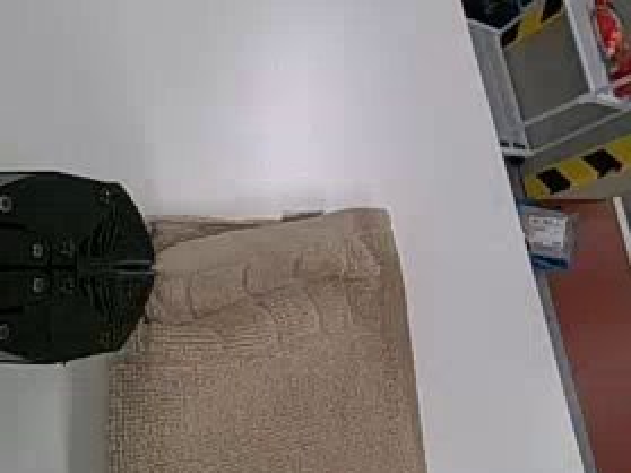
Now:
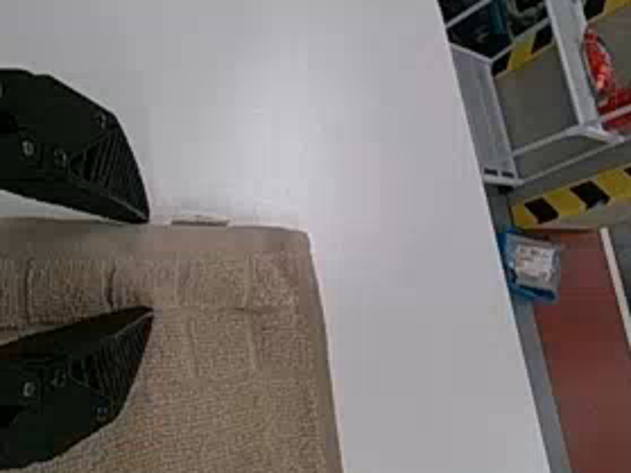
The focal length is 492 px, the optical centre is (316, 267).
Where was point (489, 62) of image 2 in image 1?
[498, 33]
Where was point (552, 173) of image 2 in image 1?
[564, 142]
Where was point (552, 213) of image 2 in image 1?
[565, 183]
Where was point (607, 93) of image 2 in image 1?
[618, 59]
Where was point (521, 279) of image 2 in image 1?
[535, 249]
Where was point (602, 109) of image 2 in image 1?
[614, 76]
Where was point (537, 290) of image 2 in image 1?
[551, 260]
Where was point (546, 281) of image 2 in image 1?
[559, 251]
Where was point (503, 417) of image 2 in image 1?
[526, 353]
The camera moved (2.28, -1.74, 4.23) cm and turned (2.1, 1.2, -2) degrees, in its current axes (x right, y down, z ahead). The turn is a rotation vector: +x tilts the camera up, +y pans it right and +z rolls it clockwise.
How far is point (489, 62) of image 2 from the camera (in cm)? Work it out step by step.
Match in image 1: (498, 33)
Lens distortion: small
Without the rotation = (498, 33) rotated by (-2.1, -1.2, 2) degrees = (491, 63)
Shift in x = 491 − 489 = 2 px, too small to triangulate
Depth by eye ≈ 202.0 cm
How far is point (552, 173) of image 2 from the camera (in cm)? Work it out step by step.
Match in image 1: (564, 142)
Lens distortion: small
Without the rotation = (564, 142) rotated by (-2.1, -1.2, 2) degrees = (553, 171)
Shift in y = 171 − 173 = -2 px, too small to triangulate
Depth by eye ≈ 184.6 cm
